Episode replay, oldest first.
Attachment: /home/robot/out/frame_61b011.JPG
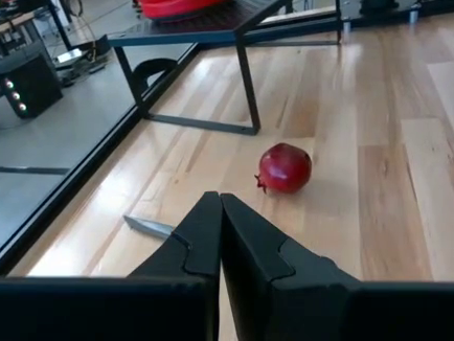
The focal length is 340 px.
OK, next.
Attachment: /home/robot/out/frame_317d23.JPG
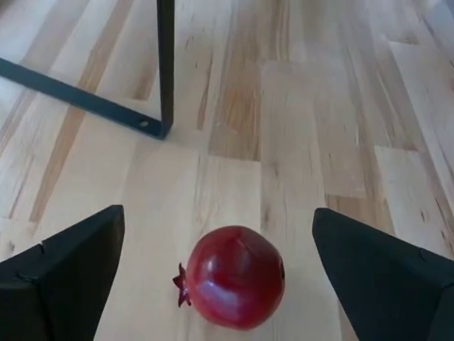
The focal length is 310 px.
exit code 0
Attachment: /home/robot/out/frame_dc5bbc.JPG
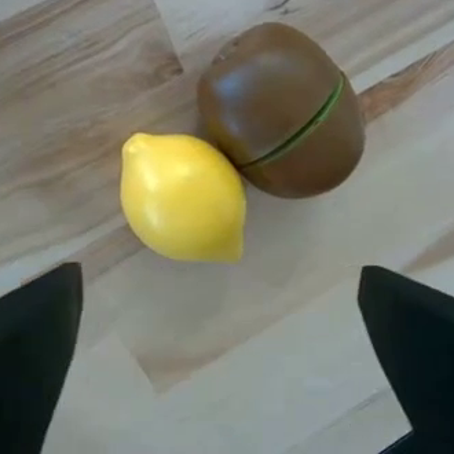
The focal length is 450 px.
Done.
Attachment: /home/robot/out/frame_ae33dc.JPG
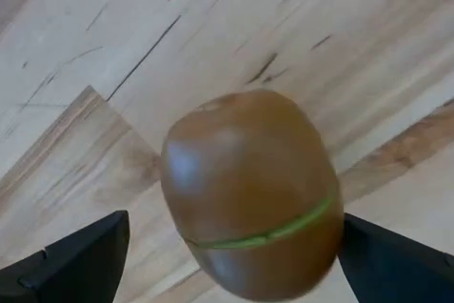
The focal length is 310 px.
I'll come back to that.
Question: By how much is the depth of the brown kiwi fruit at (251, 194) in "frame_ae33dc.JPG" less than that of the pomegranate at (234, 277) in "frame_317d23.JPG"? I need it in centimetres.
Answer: 5.1 cm

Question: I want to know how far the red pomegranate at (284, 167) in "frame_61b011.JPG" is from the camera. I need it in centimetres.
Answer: approximately 30.6 cm

